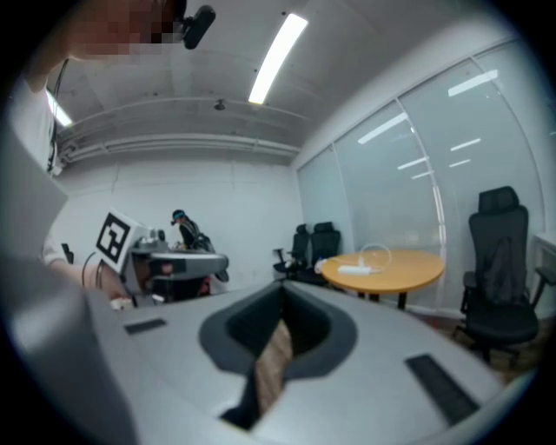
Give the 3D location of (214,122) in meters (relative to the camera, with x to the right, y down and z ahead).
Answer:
(-1.469, -2.090, 2.261)

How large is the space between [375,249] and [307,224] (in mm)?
1398

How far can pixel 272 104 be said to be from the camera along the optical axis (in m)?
2.13

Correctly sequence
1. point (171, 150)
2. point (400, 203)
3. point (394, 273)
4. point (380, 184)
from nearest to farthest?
point (394, 273), point (400, 203), point (380, 184), point (171, 150)

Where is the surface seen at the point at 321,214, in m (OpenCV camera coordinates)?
(0.682, -0.077, 2.230)

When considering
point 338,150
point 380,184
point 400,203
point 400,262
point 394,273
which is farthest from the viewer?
point 338,150

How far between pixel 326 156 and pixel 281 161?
122.6 centimetres

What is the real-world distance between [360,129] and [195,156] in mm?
2871

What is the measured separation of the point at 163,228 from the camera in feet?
5.99

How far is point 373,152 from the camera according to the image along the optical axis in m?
1.28

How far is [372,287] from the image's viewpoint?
555 mm

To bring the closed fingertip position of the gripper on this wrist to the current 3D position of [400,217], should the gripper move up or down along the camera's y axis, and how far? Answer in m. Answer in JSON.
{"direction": "up", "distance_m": 0.063}

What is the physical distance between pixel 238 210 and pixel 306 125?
2.19m

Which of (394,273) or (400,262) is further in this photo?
(400,262)

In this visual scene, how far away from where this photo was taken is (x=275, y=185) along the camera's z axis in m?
2.76

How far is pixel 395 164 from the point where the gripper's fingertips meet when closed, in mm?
1675

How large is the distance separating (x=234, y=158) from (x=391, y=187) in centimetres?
271.5

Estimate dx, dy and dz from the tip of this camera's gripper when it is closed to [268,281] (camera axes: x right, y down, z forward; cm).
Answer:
(-25.4, 118.9, 233.4)

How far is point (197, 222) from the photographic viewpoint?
2.08m

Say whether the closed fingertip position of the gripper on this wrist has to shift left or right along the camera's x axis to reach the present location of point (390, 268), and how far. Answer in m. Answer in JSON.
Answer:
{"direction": "right", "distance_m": 0.744}

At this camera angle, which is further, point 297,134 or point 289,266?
point 297,134

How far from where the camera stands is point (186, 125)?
2.01 meters

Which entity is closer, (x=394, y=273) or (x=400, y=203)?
(x=394, y=273)

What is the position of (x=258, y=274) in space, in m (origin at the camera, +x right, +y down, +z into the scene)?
(-0.454, 1.071, 2.383)

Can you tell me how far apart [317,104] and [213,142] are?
2.01 metres

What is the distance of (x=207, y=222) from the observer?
2147 mm

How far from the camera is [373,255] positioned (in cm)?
112.6
